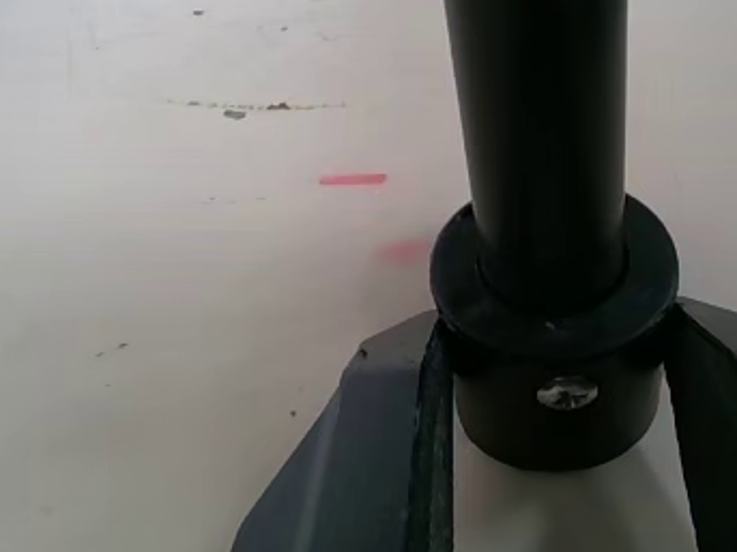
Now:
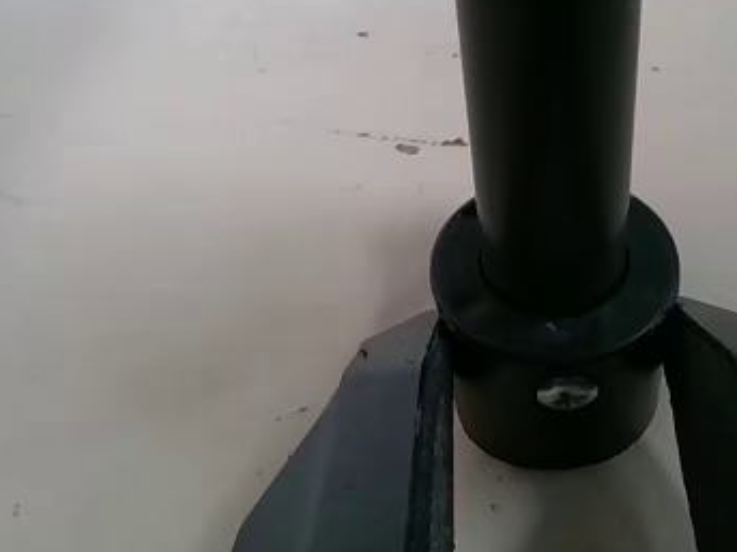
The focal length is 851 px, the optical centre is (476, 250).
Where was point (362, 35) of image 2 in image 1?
[197, 13]
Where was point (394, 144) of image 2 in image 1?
[222, 111]
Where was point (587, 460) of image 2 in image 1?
on the gripper
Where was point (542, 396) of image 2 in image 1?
on the gripper
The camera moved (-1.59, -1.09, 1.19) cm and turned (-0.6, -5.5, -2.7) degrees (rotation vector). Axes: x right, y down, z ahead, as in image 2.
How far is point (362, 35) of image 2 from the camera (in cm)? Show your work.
Same point in image 1: (197, 13)
Lens distortion: small
With the camera's turn undone = (197, 13) rotated by (0.6, 5.5, 2.7) degrees = (296, -1)
Parallax in x = 296 - 362 = -66 px
Pixels from centre = 296 - 476 = -180 px
Depth = (focal length * move right - pixels from centre * move ahead) / parallax = (851 * (-1.59) - (-180) * 1.19) / (-66) = (-1353.09 - (-214.2)) / (-66) = -1138.89 / (-66) = 17.3 cm
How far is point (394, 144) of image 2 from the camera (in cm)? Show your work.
Same point in image 1: (222, 111)
Lens distortion: small
With the camera's turn undone = (222, 111) rotated by (0.6, 5.5, 2.7) degrees = (315, 95)
Parallax in x = 315 - 394 = -79 px
Pixels from centre = 315 - 476 = -161 px
Depth = (focal length * move right - pixels from centre * move ahead) / parallax = (851 * (-1.59) - (-161) * 1.19) / (-79) = (-1353.09 - (-191.59)) / (-79) = -1161.5 / (-79) = 14.7 cm
